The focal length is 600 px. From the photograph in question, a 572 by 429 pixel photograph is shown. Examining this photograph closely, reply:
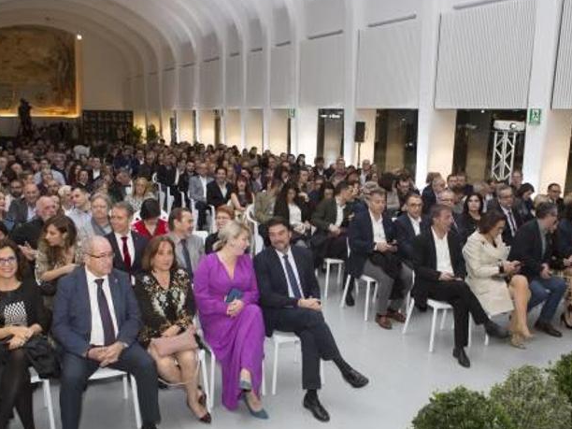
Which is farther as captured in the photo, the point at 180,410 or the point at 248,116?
the point at 248,116

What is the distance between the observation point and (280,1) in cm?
1814

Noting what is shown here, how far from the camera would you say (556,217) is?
6.13 metres

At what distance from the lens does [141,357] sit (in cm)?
384

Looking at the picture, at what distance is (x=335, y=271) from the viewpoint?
8.33 meters

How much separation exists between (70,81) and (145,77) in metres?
4.91

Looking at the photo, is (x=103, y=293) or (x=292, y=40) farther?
(x=292, y=40)

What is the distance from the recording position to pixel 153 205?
227 inches

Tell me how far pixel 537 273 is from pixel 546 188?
425 centimetres

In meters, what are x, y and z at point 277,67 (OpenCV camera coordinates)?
(-0.28, -4.64, 18.88)

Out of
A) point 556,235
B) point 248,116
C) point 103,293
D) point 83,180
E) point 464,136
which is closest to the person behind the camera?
point 103,293

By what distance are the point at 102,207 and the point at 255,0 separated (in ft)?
49.6

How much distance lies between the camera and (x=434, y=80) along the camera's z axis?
11.8m

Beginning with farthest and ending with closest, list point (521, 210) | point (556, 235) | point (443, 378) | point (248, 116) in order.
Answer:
point (248, 116)
point (521, 210)
point (556, 235)
point (443, 378)

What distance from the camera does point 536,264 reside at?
5905 mm

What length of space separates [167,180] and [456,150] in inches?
235

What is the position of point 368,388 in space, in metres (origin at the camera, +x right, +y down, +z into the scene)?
(0.65, 1.38, 4.72)

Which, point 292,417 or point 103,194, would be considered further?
point 103,194

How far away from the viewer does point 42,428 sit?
13.1ft

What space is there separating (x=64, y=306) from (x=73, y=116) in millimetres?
34592

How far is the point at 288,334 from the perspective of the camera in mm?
4551

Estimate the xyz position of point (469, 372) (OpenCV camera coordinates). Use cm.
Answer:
(157, 135, 510)

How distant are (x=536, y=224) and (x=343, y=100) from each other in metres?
9.47
